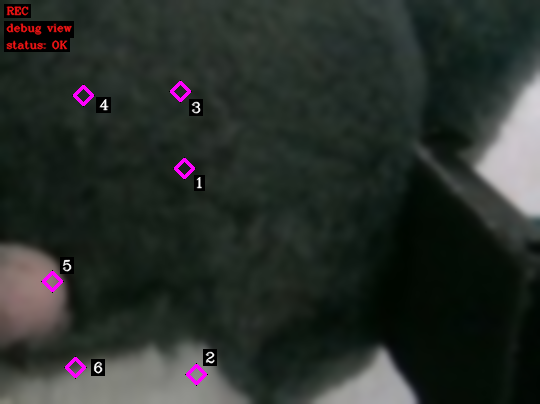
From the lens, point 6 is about 2.6 in away.
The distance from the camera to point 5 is 2.8 in.
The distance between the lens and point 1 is 2.7 in.
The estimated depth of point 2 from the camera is 2.6 in.
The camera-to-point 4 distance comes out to 2.7 in.
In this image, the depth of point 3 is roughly 2.7 in.
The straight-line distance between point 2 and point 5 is 0.6 in.
